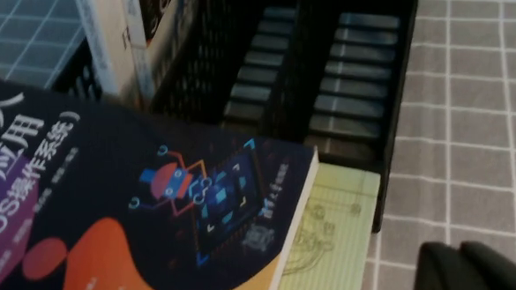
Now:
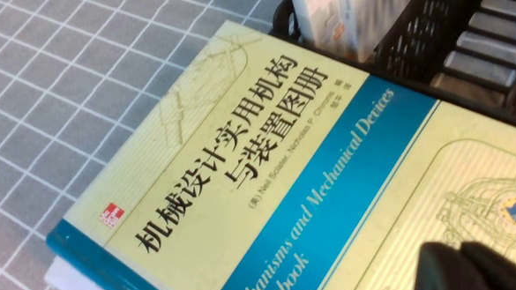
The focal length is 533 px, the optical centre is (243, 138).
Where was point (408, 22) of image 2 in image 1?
[175, 81]
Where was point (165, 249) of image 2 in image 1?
out of view
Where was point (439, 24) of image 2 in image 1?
[210, 80]
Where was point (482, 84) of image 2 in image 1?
[254, 124]
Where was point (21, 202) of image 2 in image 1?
out of view
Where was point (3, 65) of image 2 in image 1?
out of view
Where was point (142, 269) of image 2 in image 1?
out of view
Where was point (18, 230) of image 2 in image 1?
out of view
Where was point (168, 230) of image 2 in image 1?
out of view
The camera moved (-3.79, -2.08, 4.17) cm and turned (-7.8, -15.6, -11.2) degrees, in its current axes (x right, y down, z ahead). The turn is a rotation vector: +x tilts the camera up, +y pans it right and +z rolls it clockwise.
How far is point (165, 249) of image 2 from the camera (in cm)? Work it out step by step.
Same point in image 1: out of view, so can't triangulate
Estimated depth ≈ 30.2 cm
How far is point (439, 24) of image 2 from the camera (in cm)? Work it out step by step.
Same point in image 1: (210, 80)
Lens distortion: small
Corrected for the turn = (210, 80) rotated by (7.8, 15.6, 11.2) degrees = (377, 12)
Shift in x = 377 - 439 = -62 px
Pixels from centre = 377 - 243 = 134 px
Depth = (focal length × move right - pixels from centre × move ahead) / shift = (533 × (-3.79) - 134 × 4.17) / (-62) = (-2020.07 - 558.78) / (-62) = -2578.85 / (-62) = 41.6 cm
